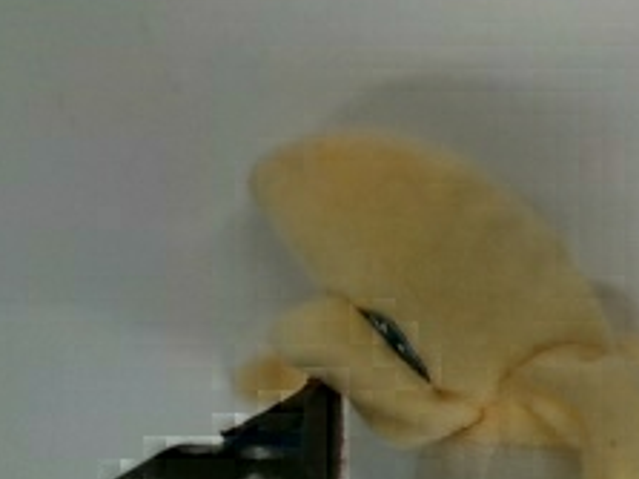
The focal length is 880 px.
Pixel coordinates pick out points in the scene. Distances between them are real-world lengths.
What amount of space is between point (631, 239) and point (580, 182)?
1.6cm

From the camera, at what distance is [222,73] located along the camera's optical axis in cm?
19.1

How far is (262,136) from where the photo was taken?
0.625ft

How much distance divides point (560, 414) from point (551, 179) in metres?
0.050

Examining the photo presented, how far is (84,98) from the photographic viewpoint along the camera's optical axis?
0.194m

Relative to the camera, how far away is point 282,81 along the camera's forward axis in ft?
0.622

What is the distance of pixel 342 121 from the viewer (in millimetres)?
188

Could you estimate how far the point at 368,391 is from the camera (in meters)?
0.169

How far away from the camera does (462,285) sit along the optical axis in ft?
0.560

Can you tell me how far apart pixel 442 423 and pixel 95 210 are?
8.5 centimetres

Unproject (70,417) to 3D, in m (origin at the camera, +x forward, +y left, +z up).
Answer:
(0.188, 0.052, -0.037)

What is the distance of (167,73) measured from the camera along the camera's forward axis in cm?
19.2

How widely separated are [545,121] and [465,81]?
19 mm

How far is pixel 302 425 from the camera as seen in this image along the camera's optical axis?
0.134 meters

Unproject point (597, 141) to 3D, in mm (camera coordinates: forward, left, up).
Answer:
(183, -58, 20)

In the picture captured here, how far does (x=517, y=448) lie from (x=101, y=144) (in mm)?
107

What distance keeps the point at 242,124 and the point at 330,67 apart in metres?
0.023

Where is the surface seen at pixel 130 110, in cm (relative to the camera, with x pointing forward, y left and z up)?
(19.3, 4.0, 2.8)
